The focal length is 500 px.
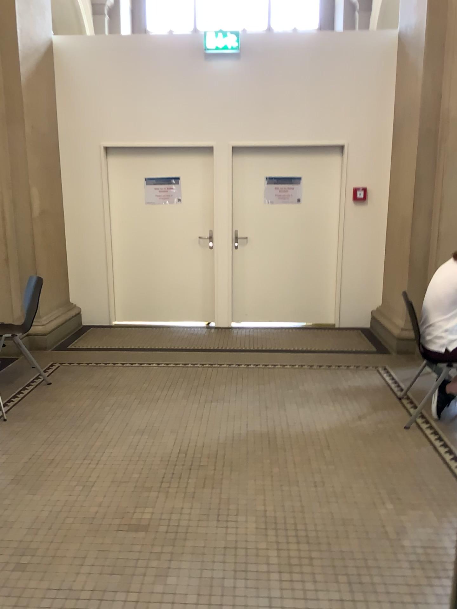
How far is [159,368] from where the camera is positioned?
14.3ft

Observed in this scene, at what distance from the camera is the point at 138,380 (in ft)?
13.3

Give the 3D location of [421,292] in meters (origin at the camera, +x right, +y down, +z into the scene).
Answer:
(1.79, -0.09, 4.72)

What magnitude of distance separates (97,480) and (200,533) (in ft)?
2.24

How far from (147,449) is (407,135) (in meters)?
3.67

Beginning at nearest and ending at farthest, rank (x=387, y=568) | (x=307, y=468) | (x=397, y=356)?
(x=387, y=568) < (x=307, y=468) < (x=397, y=356)

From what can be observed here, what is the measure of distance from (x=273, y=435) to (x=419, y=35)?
12.0 ft

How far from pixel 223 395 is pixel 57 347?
2.01 metres

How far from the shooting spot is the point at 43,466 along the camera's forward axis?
2.73 meters

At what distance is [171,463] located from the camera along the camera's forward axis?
9.05 ft

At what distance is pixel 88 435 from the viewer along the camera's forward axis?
3.09 metres

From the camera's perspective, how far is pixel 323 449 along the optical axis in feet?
9.54

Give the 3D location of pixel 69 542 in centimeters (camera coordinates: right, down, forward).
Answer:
(-68, 101, 213)

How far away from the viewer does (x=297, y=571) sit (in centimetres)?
196

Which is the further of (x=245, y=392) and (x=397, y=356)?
(x=397, y=356)

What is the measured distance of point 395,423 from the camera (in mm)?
3234

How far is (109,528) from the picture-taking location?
2213 mm

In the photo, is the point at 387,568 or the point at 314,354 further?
the point at 314,354

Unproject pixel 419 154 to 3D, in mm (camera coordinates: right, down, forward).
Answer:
(1697, -1327, 4520)

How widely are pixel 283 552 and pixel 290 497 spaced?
39 centimetres

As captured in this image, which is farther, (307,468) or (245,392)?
(245,392)

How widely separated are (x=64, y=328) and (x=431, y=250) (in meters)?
3.55

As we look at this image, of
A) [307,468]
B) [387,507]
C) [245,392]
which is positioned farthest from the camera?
[245,392]
